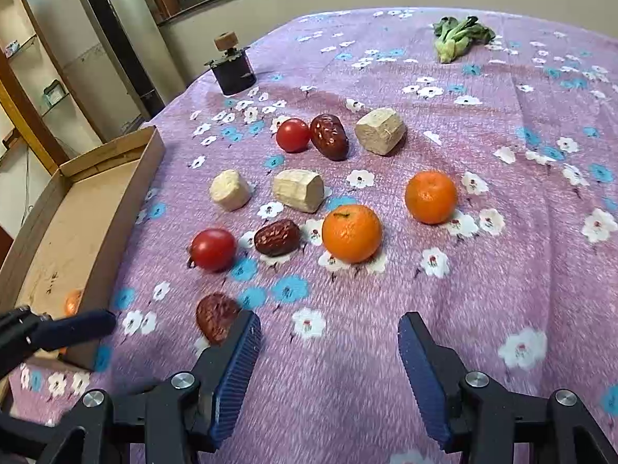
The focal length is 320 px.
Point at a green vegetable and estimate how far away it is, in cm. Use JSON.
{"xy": [456, 37], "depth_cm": 35.0}
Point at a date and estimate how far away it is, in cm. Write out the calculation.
Pixel: (329, 138)
Endpoints: (313, 144), (345, 132)
Size in the image = sqrt((345 - 313)^2 + (144 - 132)^2) = 34 px
Actual size ≈ 2.8 cm
Distance from the camera = focal length * actual size / size in the image = 320 * 2.8 / 34 = 26.4 cm
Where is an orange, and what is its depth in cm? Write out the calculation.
Pixel: (352, 230)
Endpoints: (322, 233), (381, 233)
Size in the image = 381 - 322 = 59 px
Actual size ≈ 3.6 cm
Distance from the camera = focal length * actual size / size in the image = 320 * 3.6 / 59 = 19.5 cm
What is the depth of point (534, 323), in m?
0.133
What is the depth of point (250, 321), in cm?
11.1
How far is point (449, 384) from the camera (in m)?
0.076
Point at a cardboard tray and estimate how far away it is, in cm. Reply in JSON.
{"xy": [71, 241], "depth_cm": 29.2}
